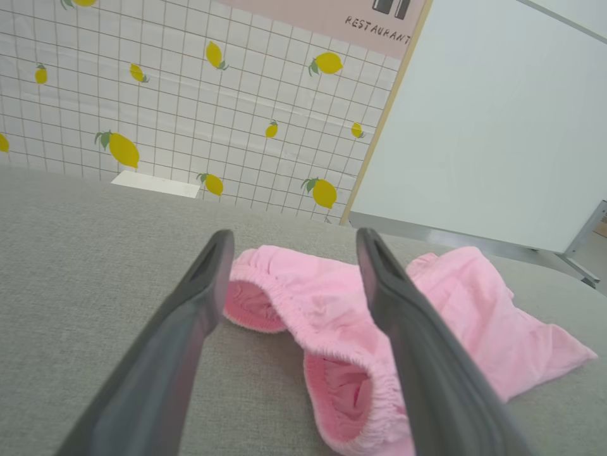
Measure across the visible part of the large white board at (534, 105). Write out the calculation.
Actual span ≈ 75.7 cm
Edge pixels: (481, 236), (567, 25)
Span in pixels = √((567 - 481)² + (236 - 25)²) = 228 px
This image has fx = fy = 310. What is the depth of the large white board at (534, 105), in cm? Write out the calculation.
Depth = focal length · actual span / span in pixels = 310 · 75.7 / 228 = 102.9 cm
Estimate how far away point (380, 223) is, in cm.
119.6
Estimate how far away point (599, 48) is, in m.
0.912
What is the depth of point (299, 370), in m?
0.220
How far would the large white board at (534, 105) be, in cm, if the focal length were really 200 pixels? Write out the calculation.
Depth = focal length · actual span / span in pixels = 200 · 75.7 / 228 = 66.4 cm
